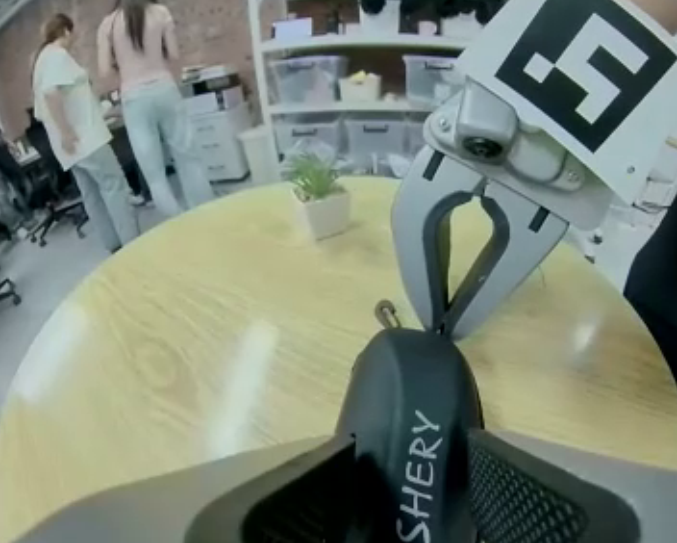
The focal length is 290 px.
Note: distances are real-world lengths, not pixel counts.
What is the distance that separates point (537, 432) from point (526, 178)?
0.15 m

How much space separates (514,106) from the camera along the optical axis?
0.312 feet

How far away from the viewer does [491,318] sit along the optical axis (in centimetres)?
19.6

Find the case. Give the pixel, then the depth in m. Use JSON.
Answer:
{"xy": [412, 505], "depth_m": 0.082}

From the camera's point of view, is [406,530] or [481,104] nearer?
[406,530]

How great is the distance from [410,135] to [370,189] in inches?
73.76

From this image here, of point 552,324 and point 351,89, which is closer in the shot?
point 552,324

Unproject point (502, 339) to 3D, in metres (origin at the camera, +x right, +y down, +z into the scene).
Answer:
(0.116, 0.049, 0.181)

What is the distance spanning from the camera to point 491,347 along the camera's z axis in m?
0.18

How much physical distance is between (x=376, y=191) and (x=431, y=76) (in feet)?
5.90

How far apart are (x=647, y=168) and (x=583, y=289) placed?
0.17 metres

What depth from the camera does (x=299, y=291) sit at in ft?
0.81

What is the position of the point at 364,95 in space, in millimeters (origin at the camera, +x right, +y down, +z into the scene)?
(131, -1216, 1857)

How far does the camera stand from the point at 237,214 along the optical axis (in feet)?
1.20

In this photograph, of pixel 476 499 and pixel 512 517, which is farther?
pixel 476 499

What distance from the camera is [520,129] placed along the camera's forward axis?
10.9 centimetres

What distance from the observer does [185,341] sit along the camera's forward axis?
0.735ft

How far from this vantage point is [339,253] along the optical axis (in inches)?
11.04
